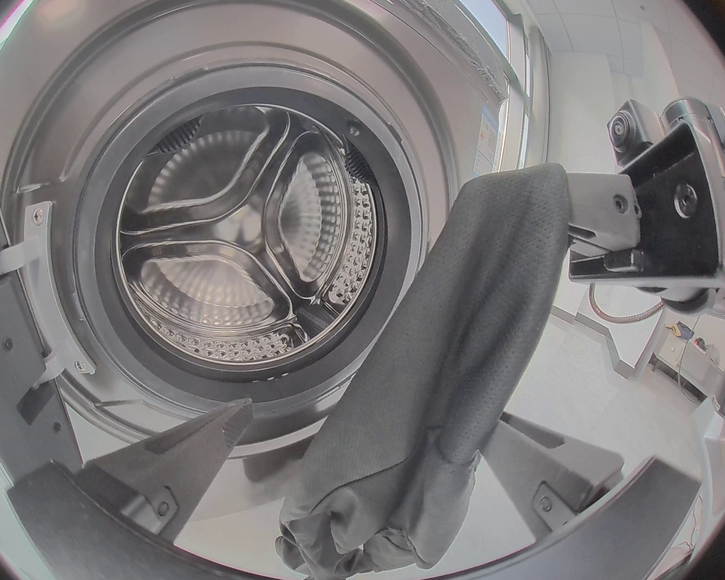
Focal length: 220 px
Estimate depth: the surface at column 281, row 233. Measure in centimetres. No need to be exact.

roughly 43 centimetres

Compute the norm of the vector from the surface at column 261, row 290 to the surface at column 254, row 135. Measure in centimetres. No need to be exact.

roughly 33 centimetres

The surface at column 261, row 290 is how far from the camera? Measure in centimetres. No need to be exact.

roughly 46 centimetres

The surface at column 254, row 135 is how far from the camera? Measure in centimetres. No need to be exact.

roughly 33 centimetres

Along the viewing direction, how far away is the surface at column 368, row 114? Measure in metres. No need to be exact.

roughly 0.15 metres

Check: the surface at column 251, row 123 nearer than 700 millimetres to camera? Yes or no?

yes

